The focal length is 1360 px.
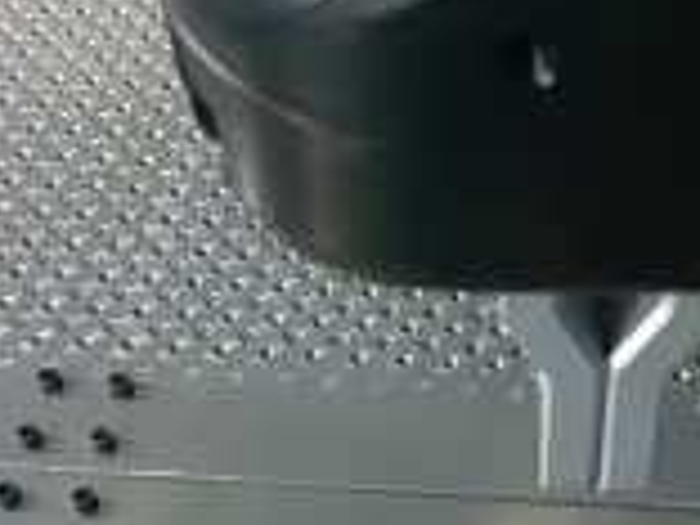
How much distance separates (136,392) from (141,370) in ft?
0.04

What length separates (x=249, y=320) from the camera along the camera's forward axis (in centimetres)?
61.2

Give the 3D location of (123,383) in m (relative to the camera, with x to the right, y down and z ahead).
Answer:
(-0.095, 0.052, 0.587)

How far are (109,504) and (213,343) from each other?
0.09 meters

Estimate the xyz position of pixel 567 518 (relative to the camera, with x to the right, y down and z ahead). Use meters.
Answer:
(0.085, 0.100, 0.524)

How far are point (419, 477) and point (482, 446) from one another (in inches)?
1.19

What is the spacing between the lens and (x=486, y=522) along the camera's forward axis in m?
0.53

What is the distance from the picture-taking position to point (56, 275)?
25.17 inches

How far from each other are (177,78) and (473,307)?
22.6 cm

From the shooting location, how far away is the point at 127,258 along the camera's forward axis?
64.6cm

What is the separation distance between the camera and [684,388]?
0.57 metres

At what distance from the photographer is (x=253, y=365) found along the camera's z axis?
59.2 centimetres

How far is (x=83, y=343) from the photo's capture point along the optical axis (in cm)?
60.9

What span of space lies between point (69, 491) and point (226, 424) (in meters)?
0.07

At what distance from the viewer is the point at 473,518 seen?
52.7 cm

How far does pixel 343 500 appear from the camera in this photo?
538 millimetres

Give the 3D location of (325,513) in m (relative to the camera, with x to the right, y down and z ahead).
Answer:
(-0.010, 0.099, 0.533)

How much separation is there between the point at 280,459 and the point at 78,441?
0.08 m
